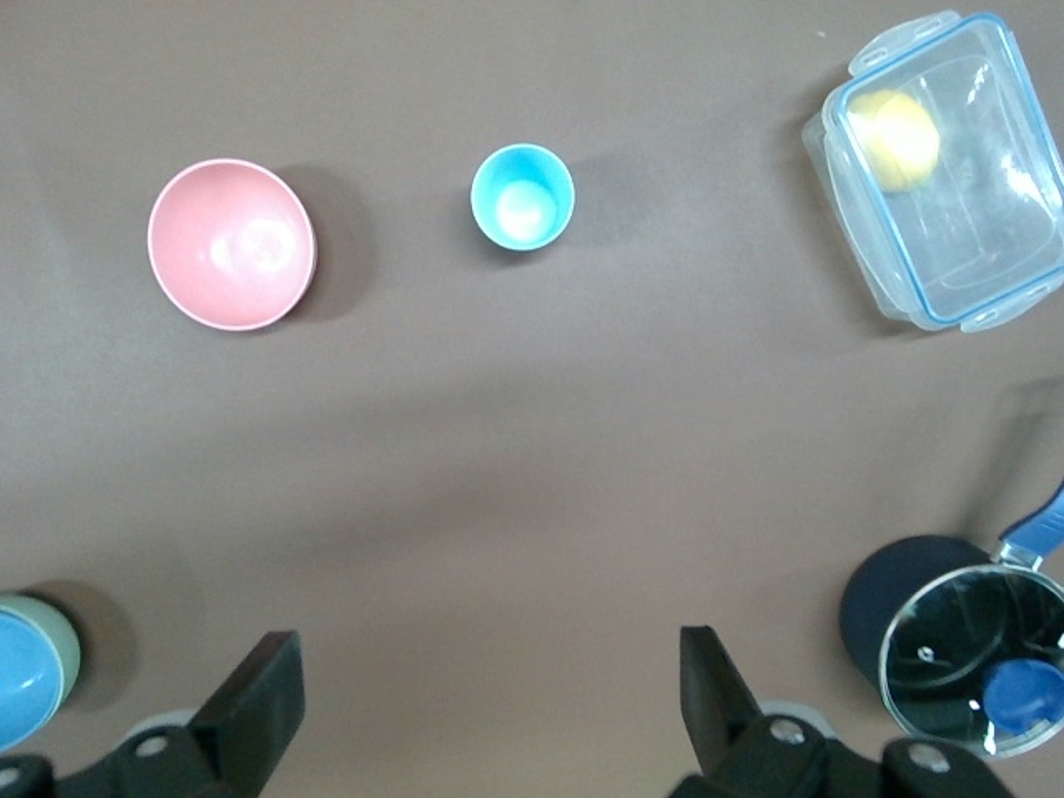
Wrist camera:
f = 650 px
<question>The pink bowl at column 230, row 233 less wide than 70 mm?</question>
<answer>Nope</answer>
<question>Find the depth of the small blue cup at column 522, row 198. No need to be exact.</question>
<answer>Approximately 548 mm.</answer>
